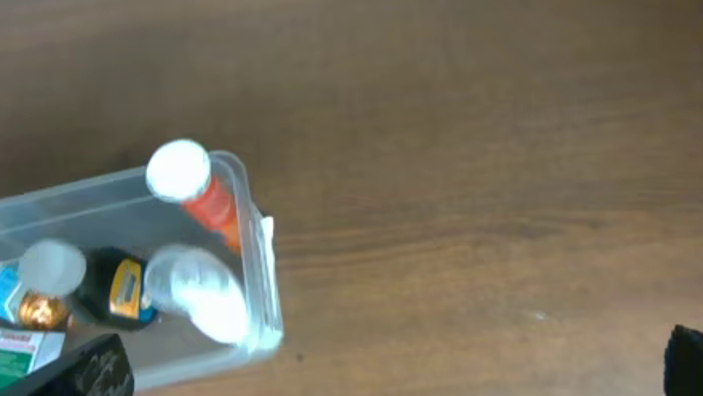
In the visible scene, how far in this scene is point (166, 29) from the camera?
1.701 ft

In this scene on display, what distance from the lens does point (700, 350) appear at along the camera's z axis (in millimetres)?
80

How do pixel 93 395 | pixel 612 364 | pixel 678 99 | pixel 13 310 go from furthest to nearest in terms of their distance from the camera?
1. pixel 678 99
2. pixel 13 310
3. pixel 612 364
4. pixel 93 395

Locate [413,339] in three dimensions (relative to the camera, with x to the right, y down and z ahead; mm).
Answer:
(45, 102, 378)

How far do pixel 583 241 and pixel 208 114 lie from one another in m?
0.336

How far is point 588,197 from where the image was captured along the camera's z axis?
39.7 cm

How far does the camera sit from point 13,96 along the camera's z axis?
512 mm

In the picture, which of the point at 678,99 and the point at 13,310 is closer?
the point at 13,310

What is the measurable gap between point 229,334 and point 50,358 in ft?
0.583

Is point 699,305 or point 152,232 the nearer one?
point 699,305

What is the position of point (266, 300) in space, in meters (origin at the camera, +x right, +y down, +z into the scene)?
(-0.056, 0.068, 0.353)

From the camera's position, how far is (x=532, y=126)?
425 millimetres

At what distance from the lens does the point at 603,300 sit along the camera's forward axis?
368 millimetres

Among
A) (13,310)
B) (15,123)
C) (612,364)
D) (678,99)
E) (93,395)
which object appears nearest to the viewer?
(93,395)

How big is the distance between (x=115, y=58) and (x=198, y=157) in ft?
0.946

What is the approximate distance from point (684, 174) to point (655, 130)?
0.043m

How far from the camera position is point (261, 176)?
1.452 ft

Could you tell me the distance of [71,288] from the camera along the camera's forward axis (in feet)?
1.041

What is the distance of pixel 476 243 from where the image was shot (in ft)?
1.300

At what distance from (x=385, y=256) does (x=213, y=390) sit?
0.158 meters

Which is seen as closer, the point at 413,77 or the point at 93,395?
the point at 93,395

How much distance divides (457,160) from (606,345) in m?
0.175

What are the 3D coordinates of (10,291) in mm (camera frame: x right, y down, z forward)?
(-247, 67, 389)
